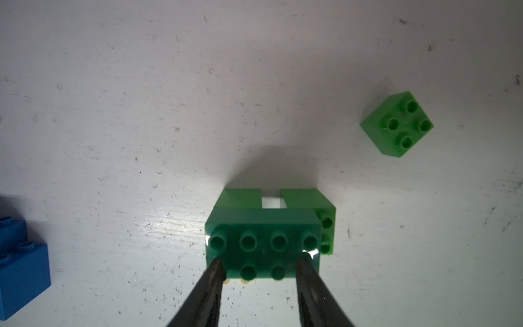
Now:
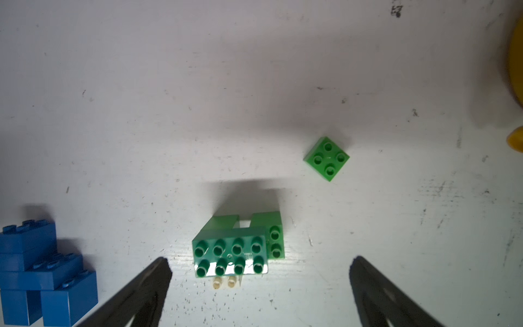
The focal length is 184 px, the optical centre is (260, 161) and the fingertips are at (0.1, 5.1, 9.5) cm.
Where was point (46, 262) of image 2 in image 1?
out of view
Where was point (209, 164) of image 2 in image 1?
[226, 112]
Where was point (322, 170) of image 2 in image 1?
[394, 140]
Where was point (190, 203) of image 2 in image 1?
[194, 165]
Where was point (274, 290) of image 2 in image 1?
[293, 286]
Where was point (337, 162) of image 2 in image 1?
[418, 131]
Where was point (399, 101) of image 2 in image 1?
[502, 60]
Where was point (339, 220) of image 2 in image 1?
[390, 209]
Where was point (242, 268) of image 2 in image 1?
[283, 269]
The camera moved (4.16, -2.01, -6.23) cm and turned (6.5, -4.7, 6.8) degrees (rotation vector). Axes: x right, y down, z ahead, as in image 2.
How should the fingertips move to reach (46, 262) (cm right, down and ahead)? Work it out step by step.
Same point in image 1: out of view, so can't triangulate
Depth ≈ 20.6 cm
Right of the camera ≈ -24.0 cm
Down from the camera ≈ 10.6 cm
Offset = (right, down, depth) - fingertips = (-24.0, 10.6, 20.6) - (0.1, 5.1, 9.5) = (-24.1, 5.5, 11.1) cm
Would the fingertips close on that exact spot? no
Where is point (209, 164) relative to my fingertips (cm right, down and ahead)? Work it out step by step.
Same point in image 1: (226, 112)
Lens distortion: small
Corrected for the turn = (226, 112) rotated by (-6.5, 4.7, -6.8) degrees = (238, 138)
Shift in x = 238 - 209 = 29 px
Pixels from centre = 238 - 260 = -22 px
Depth = (focal length · move right - pixels from centre · move ahead) / shift = (184 · 4.16 - (-22) · (-6.23)) / 29 = (765.44 - 137.06) / 29 = 628.38 / 29 = 21.7 cm
Right of the camera = (x - centre x) · depth / focal length = (209 - 260) · 21.7 / 184 = -6.0 cm
Down from the camera = (y - centre y) · depth / focal length = (164 - 161) · 21.7 / 184 = 0.4 cm
Offset = (right, down, depth) - fingertips = (-6.0, 0.4, 21.7) - (0.1, 5.1, 9.5) = (-6.1, -4.7, 12.2) cm
Would the fingertips close on that exact spot? no
